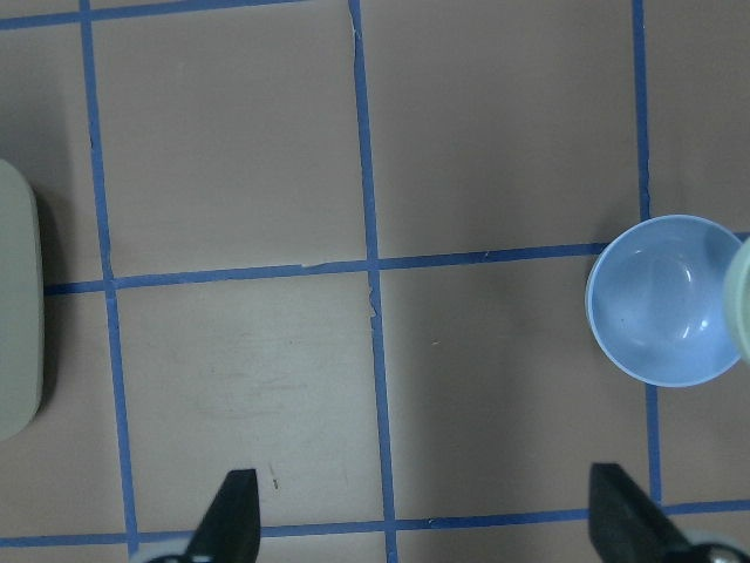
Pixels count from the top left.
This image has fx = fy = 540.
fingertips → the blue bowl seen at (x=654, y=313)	38.7 cm
